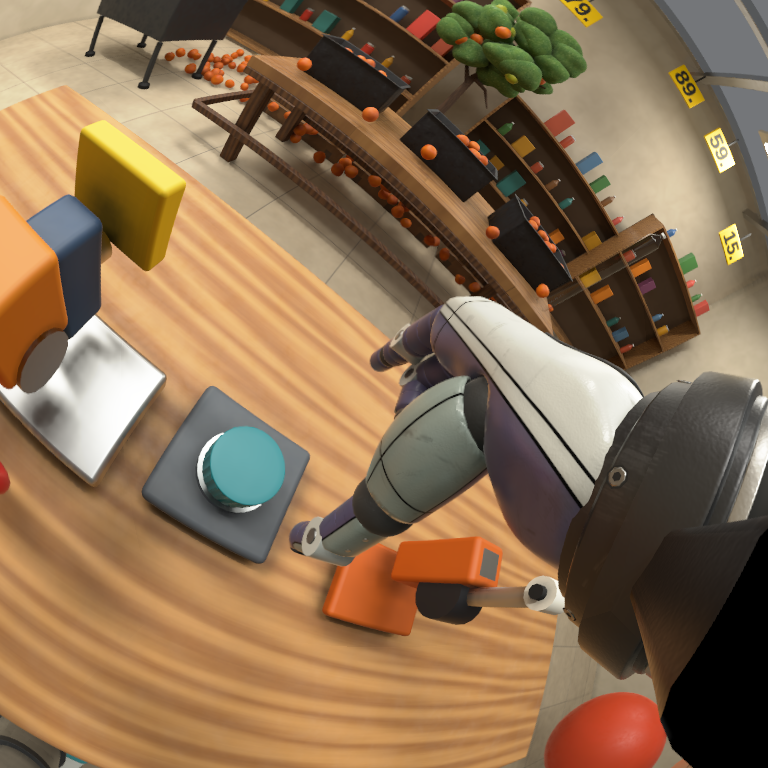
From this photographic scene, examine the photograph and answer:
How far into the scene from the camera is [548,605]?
9.20 inches

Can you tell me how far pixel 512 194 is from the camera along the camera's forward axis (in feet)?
12.452

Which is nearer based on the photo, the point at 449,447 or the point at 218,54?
the point at 449,447

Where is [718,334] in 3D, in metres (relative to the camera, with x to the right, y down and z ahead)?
(5.337, -0.790, 3.403)

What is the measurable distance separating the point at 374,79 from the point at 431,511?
6.794 ft

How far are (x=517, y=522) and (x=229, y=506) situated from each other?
352mm

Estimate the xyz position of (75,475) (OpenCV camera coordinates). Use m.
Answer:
(-0.353, 0.105, 0.259)

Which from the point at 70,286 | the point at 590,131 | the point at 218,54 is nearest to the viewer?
the point at 70,286

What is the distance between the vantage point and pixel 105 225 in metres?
0.210

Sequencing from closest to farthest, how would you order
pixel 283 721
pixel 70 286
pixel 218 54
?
pixel 70 286 < pixel 283 721 < pixel 218 54

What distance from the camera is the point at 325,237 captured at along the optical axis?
196.2 cm

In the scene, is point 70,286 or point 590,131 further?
point 590,131

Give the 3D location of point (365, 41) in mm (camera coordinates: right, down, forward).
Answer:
(-219, -4054, 2480)

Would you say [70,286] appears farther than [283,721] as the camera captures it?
No

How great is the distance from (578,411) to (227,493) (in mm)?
322

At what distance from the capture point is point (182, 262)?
44.6cm

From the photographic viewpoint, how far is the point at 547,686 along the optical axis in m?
1.739

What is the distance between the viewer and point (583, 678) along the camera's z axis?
6.950ft

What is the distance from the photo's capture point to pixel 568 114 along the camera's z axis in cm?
261.5

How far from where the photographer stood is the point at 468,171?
1.625 meters

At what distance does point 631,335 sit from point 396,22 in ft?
18.077

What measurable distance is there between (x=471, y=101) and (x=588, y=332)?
385.3cm

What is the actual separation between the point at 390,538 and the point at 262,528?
23.6cm
